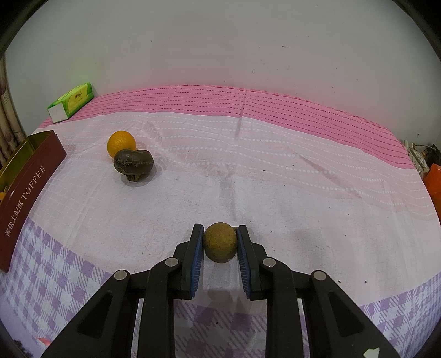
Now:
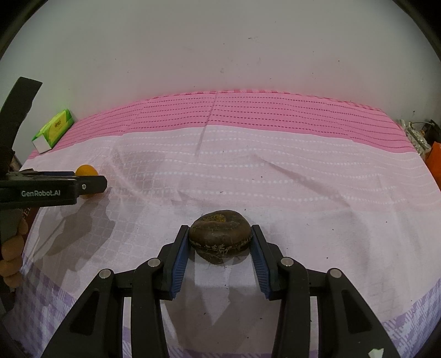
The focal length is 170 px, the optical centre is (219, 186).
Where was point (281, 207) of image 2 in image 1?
[311, 190]
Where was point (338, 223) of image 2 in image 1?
[352, 209]
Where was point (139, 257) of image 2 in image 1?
[185, 222]
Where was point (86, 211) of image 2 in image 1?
[120, 177]
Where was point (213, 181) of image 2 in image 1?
[254, 163]
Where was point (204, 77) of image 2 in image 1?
[236, 74]
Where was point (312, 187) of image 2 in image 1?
[332, 179]
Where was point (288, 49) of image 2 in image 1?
[315, 63]
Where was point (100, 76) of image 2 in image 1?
[131, 54]
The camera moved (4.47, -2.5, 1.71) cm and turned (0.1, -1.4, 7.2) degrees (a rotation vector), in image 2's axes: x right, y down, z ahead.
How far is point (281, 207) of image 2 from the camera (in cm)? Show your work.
Same point in image 1: (311, 190)
Lens distortion: too large to triangulate
Depth ~ 13.7 cm
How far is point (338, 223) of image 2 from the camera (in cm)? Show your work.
Same point in image 1: (352, 209)
Lens distortion: too large to triangulate
Depth ~ 12.0 cm
